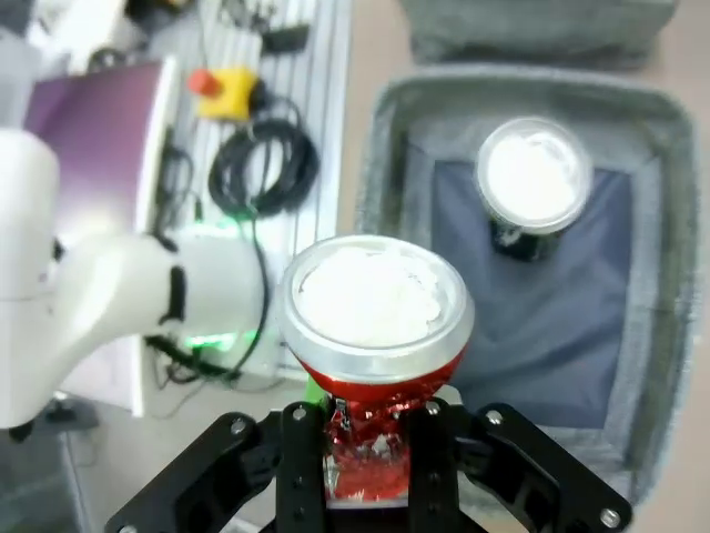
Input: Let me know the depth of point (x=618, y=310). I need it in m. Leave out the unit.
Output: 0.259
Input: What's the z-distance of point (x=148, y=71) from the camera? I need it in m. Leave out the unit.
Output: 0.569
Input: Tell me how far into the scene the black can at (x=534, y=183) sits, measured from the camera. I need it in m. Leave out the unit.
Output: 0.173
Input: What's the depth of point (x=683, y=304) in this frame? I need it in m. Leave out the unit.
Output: 0.194
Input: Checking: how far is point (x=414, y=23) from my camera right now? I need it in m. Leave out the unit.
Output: 0.262
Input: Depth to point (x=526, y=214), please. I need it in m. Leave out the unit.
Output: 0.175
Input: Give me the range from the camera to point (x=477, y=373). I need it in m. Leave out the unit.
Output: 0.302
